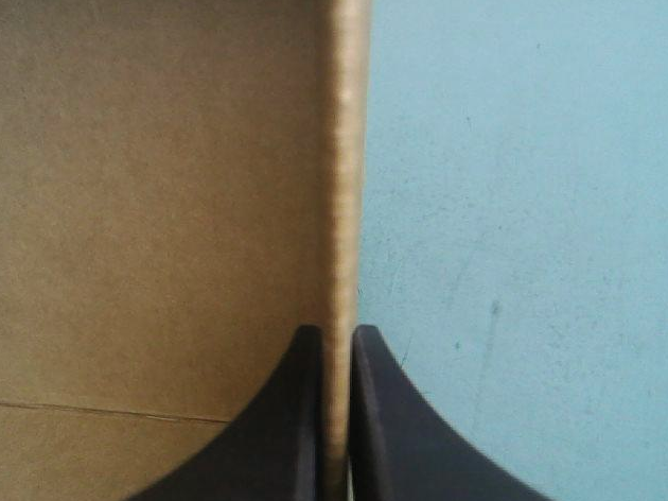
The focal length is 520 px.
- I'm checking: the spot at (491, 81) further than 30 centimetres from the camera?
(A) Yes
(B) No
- A
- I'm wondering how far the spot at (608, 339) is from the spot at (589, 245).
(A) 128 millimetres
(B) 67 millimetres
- B
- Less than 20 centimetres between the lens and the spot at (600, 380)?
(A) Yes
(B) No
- B
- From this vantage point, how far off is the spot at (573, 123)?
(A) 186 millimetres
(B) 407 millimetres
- B
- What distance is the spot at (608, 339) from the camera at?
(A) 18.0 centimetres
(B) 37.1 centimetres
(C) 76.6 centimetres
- B
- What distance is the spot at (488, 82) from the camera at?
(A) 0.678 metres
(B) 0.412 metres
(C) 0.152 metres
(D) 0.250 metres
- B
